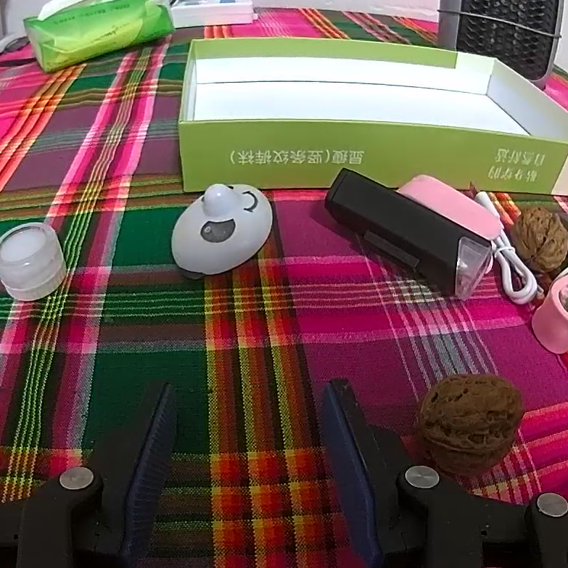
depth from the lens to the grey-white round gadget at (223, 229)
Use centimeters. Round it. 15
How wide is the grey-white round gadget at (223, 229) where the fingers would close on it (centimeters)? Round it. 4
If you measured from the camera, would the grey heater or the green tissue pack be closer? grey heater
